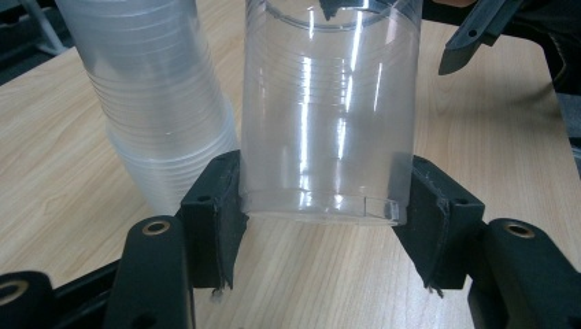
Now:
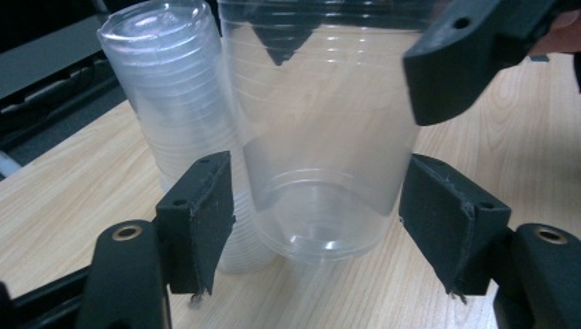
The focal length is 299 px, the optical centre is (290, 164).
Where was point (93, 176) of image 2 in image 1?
[11, 145]
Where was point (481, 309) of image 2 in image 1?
hidden
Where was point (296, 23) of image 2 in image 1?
moved
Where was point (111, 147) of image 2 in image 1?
[34, 113]
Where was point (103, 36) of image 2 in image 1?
out of view
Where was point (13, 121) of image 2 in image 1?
out of view
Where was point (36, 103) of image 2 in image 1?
out of view
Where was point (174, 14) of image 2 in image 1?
out of view
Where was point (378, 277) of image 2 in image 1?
[345, 234]
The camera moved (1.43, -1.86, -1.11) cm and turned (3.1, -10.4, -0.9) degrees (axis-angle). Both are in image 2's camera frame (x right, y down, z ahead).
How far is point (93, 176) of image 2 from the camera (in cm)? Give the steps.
Same point in image 1: (11, 145)
Lens distortion: small
Without the rotation = (11, 145) rotated by (-3.1, 10.4, 0.9) degrees = (99, 159)
Shift in y = 159 - 176 = -17 px
Pixels from centre = 159 - 164 = -5 px
Depth = (focal length · move down - pixels from centre · move ahead) / shift = (299 · (-1.86) - (-5) · (-1.11)) / (-17) = (-556.14 - 5.55) / (-17) = -561.69 / (-17) = 33.0 cm
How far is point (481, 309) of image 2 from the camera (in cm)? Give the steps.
Same point in image 1: hidden, so can't triangulate
Depth ≈ 20.0 cm
